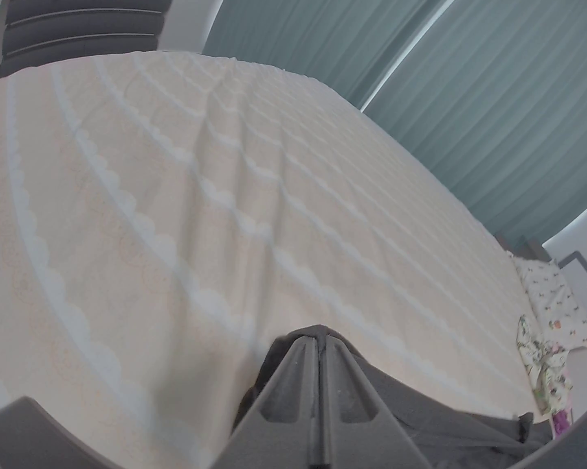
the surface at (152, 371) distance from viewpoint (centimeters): 9.6
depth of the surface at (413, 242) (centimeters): 33.7
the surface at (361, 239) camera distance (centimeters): 26.4
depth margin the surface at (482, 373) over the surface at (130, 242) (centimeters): 7.9
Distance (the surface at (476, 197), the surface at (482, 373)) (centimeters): 148.4
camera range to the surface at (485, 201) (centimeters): 115.1
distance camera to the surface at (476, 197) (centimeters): 117.2
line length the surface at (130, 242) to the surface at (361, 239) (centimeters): 24.4
